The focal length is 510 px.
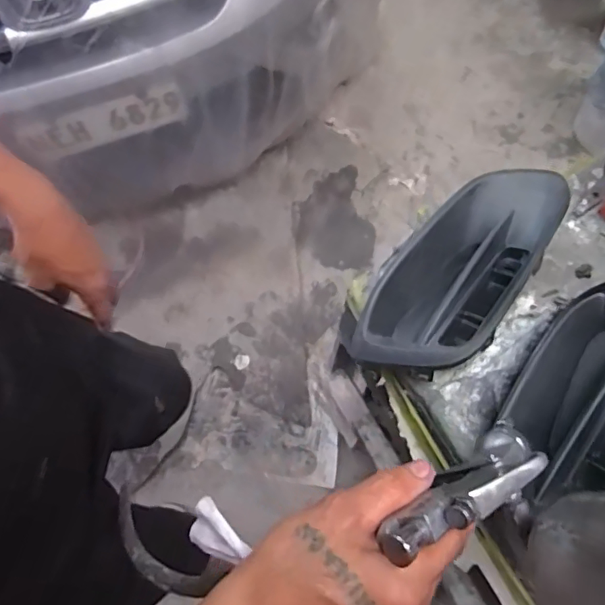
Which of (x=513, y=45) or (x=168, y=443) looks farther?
(x=513, y=45)

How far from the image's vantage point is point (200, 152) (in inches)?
53.42

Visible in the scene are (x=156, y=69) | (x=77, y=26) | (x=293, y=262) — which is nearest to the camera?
(x=77, y=26)

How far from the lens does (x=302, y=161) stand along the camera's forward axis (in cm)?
165.1

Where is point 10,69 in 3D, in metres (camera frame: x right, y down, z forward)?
(-0.596, -0.477, 1.063)

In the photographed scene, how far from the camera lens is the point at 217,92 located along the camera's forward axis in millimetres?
1228

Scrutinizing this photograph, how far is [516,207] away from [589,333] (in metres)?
0.162

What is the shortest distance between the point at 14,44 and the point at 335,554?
1.154 m

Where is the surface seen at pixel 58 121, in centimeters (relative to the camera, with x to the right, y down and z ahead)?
(-55.5, -41.3, 118.6)

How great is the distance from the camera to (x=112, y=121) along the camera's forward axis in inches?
47.75

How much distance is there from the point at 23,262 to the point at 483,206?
0.480 m

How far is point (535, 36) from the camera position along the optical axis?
5.833ft

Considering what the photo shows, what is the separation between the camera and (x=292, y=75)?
147.9 cm

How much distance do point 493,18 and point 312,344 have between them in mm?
1433

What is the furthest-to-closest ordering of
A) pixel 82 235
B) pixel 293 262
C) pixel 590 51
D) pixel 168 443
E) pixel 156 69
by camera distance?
1. pixel 590 51
2. pixel 293 262
3. pixel 168 443
4. pixel 156 69
5. pixel 82 235

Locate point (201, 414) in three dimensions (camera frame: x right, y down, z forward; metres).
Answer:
(-0.256, 0.284, 1.352)

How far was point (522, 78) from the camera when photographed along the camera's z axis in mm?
1746

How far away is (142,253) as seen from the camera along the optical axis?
4.990ft

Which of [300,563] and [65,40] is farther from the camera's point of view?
[65,40]

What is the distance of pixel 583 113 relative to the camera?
150.1 centimetres

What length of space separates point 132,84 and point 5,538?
103.2cm

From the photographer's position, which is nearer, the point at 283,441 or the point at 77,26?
the point at 77,26

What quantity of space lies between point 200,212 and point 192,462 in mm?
728
